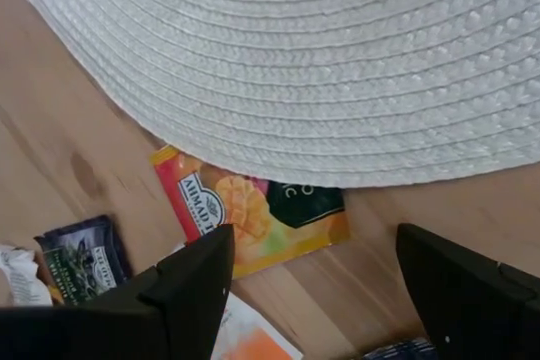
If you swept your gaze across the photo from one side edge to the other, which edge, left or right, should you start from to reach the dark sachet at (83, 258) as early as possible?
Left.
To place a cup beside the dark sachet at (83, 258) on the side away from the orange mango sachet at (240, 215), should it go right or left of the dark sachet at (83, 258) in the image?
Left.
